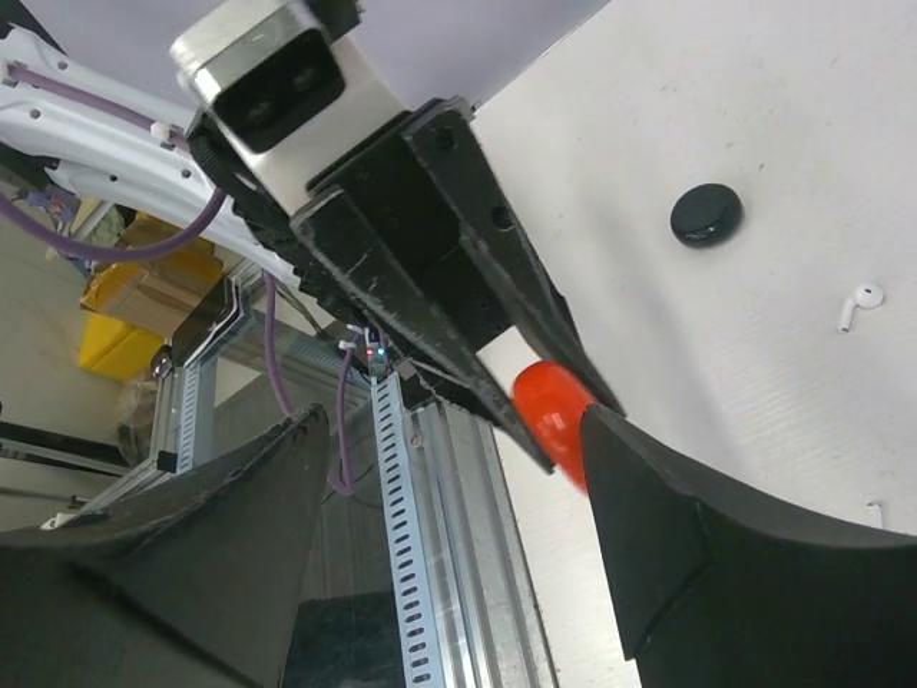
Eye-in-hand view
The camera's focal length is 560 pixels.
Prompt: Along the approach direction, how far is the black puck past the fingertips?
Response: 247 millimeters.

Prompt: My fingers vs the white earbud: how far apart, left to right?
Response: 242 millimeters right.

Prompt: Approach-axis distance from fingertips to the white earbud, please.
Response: 150 millimeters.

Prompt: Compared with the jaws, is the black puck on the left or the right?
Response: Right.

